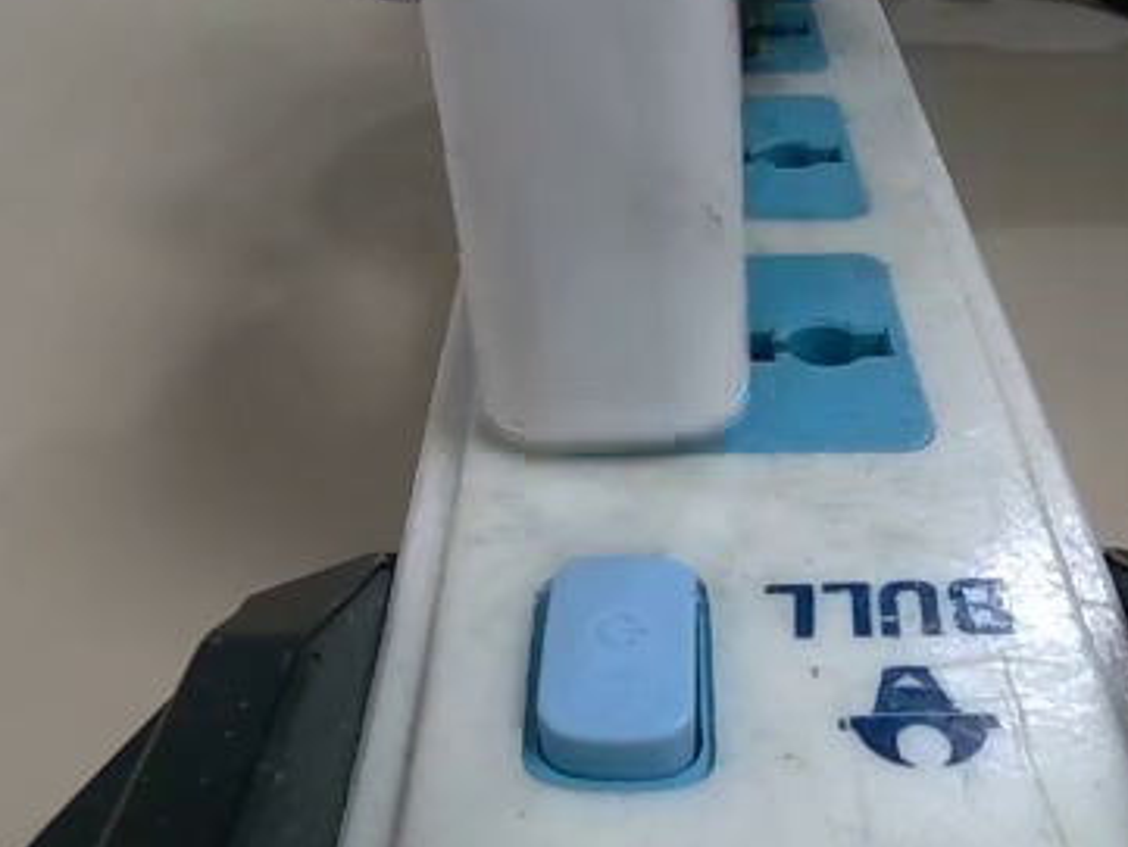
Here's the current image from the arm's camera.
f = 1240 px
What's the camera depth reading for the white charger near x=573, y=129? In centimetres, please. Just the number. 8.4
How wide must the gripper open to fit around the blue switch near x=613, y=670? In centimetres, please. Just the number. 1.2
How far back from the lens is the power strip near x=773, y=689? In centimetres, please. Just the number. 8.7
